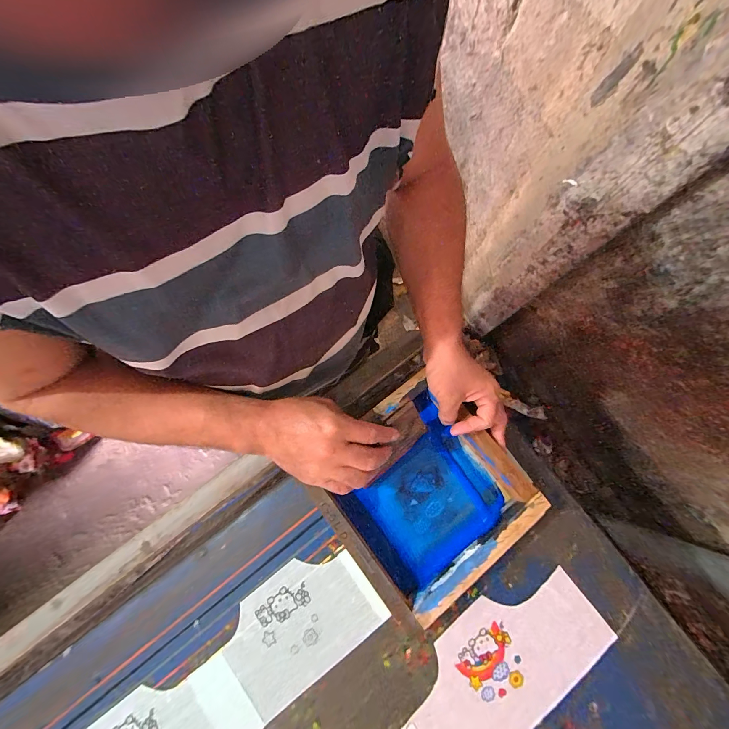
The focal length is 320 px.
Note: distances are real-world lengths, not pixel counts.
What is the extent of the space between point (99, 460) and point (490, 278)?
5.564 ft

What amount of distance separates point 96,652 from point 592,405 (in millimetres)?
1359

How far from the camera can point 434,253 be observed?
16.09 inches

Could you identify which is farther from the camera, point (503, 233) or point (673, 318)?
point (503, 233)

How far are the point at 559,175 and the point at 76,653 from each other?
1171mm

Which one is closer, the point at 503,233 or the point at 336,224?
the point at 336,224

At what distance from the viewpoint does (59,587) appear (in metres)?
1.204

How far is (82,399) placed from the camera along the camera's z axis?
32.0 cm

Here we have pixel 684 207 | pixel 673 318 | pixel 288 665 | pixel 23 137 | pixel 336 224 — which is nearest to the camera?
pixel 23 137

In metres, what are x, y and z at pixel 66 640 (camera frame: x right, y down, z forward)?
(-0.435, 0.402, 0.468)

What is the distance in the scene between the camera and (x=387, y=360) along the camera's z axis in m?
0.503

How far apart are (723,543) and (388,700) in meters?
1.190

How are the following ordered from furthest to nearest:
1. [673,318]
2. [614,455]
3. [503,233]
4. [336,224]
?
1. [614,455]
2. [503,233]
3. [673,318]
4. [336,224]

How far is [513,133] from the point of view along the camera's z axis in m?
0.816

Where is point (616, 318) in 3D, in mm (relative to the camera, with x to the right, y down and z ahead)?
(666, -122, 849)

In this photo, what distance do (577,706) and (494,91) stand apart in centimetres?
117.6

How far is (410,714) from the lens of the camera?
0.408m

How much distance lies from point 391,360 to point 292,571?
32.8 cm

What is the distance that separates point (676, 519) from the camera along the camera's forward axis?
1.075 m

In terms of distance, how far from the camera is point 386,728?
405 mm

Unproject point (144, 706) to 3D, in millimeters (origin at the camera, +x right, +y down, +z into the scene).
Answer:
(-274, 426, 400)

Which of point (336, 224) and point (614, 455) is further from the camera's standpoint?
point (614, 455)

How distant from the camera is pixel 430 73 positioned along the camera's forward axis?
0.877 ft
